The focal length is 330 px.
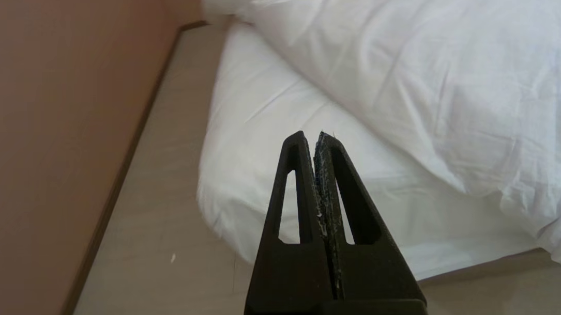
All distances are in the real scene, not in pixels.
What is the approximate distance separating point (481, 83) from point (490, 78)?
0.044 ft

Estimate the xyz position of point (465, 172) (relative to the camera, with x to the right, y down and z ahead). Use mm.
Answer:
(256, 21, 451)

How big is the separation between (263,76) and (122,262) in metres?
0.859

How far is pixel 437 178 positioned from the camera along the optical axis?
1.634 ft

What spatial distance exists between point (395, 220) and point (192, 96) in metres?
1.425

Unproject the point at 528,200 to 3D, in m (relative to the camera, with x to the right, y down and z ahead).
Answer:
(0.336, 0.058, 0.436)

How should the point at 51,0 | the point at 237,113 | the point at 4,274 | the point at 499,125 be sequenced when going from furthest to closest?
1. the point at 51,0
2. the point at 4,274
3. the point at 237,113
4. the point at 499,125

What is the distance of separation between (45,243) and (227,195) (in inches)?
33.80

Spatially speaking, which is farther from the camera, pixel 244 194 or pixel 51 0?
pixel 51 0

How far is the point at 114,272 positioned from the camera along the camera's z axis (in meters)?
1.128

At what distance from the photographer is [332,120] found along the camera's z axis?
0.575 meters

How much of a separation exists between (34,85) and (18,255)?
1.831 ft

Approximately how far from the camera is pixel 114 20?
5.493 ft

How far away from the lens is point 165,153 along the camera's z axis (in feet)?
4.879

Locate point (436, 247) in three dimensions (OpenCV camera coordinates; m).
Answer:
(0.286, 0.166, 0.602)

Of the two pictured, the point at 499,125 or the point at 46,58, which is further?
the point at 46,58

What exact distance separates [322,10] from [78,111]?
1.118m

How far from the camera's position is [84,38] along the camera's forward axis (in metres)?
1.429

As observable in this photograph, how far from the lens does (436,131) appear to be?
1.511ft

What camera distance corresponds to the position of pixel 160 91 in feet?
6.145

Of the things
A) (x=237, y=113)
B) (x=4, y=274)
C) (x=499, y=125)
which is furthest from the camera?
(x=4, y=274)

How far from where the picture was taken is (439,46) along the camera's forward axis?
47.3cm

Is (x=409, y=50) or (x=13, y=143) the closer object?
(x=409, y=50)
